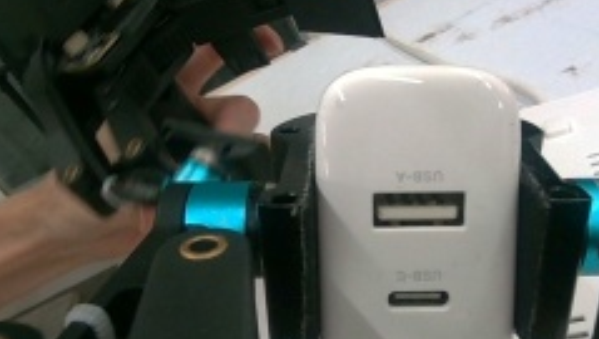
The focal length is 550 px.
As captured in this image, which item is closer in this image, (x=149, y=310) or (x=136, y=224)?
(x=149, y=310)

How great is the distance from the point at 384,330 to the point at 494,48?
36.5 cm

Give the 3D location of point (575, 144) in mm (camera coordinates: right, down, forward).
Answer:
(124, -11, 233)

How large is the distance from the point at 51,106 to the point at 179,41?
0.181ft

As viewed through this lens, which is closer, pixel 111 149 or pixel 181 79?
pixel 111 149

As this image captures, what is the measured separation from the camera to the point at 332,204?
93mm

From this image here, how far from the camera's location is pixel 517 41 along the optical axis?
15.88 inches

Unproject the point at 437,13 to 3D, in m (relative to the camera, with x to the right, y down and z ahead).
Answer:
(0.134, -0.150, 0.519)

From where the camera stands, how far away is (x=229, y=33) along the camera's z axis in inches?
8.78

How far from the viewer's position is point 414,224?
0.09 meters

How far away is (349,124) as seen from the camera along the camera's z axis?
9.0 centimetres

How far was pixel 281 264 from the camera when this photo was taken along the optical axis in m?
0.09

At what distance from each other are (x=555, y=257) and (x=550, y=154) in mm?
171

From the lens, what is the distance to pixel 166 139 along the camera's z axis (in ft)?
0.57

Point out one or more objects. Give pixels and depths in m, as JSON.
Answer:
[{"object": "charger", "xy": [417, 232], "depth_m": 0.090}]

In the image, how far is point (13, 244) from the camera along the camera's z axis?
0.977ft

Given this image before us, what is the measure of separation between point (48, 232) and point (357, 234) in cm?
23.7

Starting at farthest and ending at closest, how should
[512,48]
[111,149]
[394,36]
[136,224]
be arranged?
[394,36] → [512,48] → [136,224] → [111,149]
